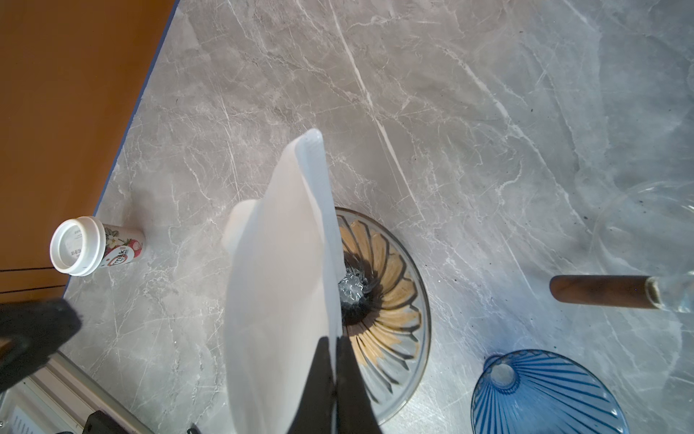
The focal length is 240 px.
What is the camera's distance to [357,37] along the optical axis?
33.1 cm

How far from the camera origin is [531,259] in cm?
25.1

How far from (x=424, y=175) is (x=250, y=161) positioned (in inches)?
9.30

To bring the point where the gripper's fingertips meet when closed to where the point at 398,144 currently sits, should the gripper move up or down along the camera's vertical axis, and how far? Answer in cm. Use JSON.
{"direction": "up", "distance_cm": 12.6}

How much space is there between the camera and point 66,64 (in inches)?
14.27

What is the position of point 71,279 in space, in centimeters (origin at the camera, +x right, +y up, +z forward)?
(-44.4, -10.8, 40.4)

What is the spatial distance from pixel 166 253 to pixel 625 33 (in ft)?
2.022

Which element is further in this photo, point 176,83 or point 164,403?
point 176,83

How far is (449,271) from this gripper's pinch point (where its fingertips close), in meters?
0.213

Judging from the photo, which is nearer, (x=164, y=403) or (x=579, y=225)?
(x=579, y=225)

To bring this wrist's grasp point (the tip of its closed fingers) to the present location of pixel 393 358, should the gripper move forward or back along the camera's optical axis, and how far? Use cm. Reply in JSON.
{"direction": "forward", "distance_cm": 3.6}

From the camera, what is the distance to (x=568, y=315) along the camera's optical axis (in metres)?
0.238

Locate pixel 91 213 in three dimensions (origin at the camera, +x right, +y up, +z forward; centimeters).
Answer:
(-43.6, -0.6, 42.9)

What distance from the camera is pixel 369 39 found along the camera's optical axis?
32.7 cm

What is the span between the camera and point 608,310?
0.231m

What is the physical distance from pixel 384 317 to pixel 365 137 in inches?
8.60

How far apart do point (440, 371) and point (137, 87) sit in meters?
0.608

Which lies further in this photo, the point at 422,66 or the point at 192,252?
the point at 192,252

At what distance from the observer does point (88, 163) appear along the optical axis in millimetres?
415

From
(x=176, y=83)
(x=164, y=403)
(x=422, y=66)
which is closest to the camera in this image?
(x=422, y=66)

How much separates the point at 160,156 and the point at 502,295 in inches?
19.86

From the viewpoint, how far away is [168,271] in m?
0.358

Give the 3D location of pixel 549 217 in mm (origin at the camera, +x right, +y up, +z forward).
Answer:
(219, -7, 252)

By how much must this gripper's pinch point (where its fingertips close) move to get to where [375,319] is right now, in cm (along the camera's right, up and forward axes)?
(2.5, -1.8, 6.7)

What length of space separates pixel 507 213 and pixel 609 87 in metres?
0.159

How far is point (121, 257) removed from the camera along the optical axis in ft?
1.118

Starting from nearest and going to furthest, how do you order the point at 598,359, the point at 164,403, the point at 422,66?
the point at 598,359 → the point at 422,66 → the point at 164,403
